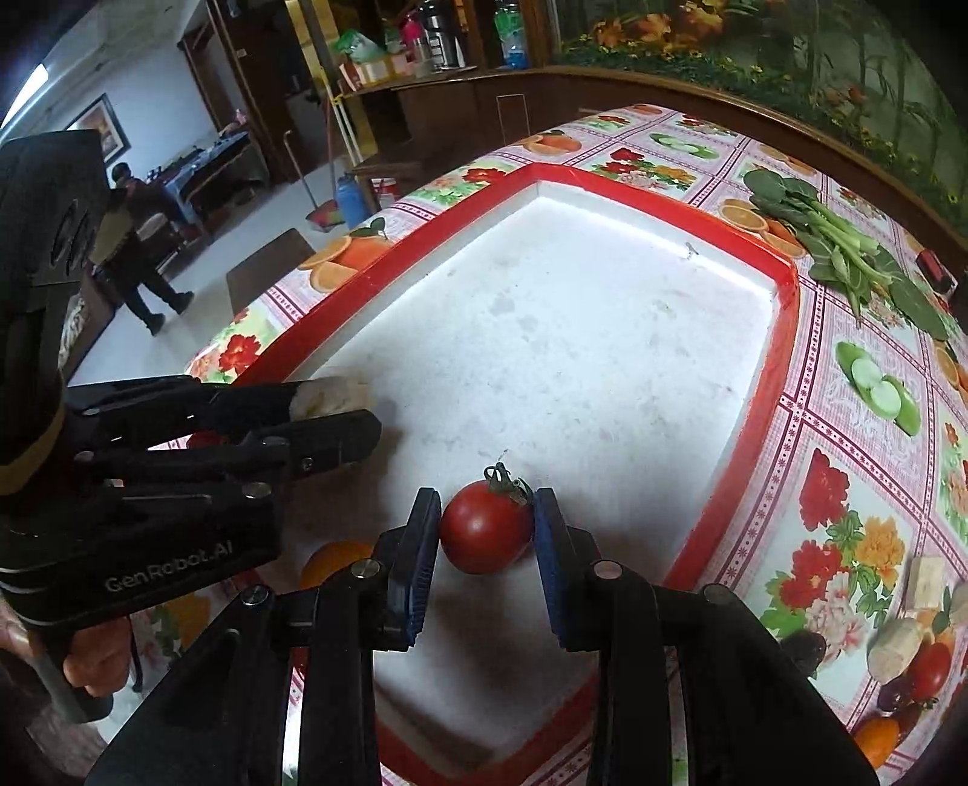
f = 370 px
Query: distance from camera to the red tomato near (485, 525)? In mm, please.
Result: 102
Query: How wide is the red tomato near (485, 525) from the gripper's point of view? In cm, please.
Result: 3.0
